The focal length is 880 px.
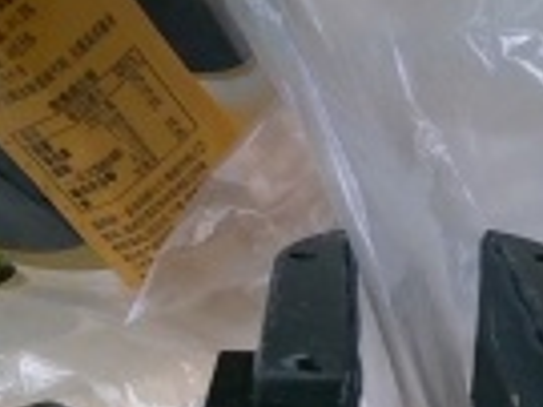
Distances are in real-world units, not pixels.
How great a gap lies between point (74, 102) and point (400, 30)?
0.075 meters

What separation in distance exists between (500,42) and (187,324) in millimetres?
77

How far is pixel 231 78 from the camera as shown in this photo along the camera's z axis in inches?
4.77

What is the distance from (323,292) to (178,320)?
0.191 feet

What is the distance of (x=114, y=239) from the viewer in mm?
130

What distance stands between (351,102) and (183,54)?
0.137ft

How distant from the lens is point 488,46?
160 millimetres

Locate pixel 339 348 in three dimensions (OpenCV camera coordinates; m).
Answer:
(0.006, 0.013, 0.076)

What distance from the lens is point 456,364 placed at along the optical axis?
121 mm

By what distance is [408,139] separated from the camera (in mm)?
150

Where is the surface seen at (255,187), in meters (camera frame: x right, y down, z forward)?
(-0.002, -0.002, 0.123)

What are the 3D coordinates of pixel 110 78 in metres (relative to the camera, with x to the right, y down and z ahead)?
(-0.019, -0.015, 0.109)

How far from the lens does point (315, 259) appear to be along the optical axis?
96 millimetres

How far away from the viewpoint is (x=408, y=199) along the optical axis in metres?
0.141

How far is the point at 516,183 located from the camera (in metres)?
0.143

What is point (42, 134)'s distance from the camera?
0.362 feet

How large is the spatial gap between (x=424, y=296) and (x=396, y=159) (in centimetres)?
2.7
